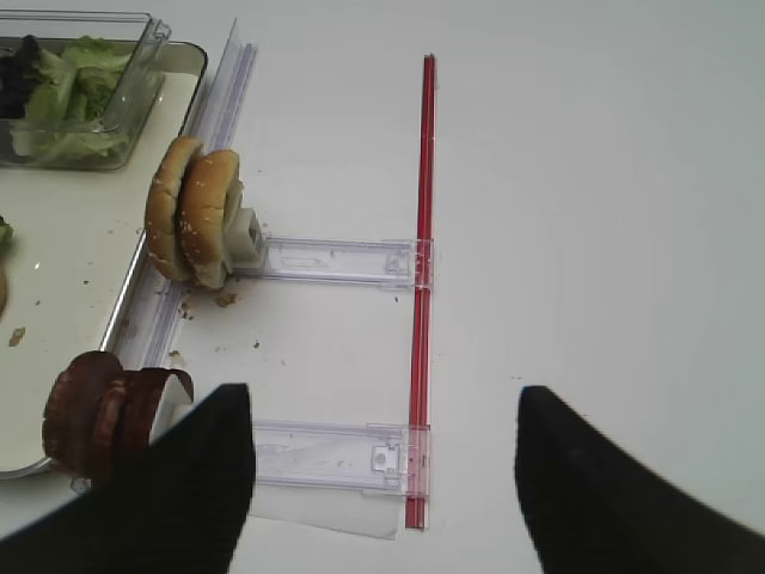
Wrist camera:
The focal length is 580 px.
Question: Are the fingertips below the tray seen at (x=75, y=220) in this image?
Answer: Yes.

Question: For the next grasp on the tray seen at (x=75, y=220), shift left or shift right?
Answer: Left.

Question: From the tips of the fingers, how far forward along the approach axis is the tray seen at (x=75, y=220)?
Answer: Approx. 30.5 centimetres.

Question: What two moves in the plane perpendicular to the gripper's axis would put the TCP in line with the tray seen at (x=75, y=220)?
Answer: Left: 21.9 centimetres, down: 4.8 centimetres.

